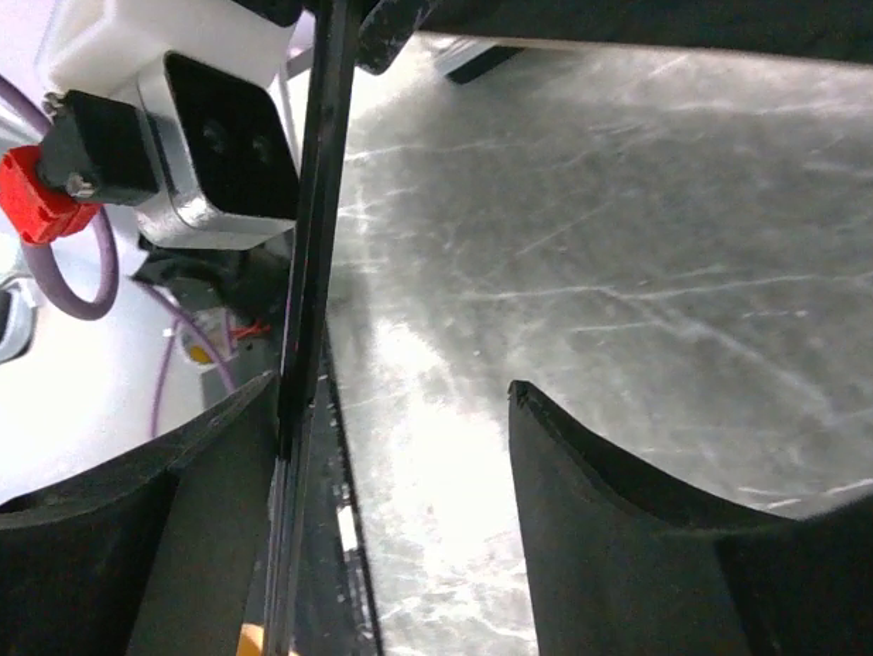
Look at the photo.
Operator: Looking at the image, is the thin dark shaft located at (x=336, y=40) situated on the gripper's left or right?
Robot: left
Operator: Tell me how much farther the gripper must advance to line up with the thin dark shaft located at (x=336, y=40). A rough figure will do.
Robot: about 5 centimeters
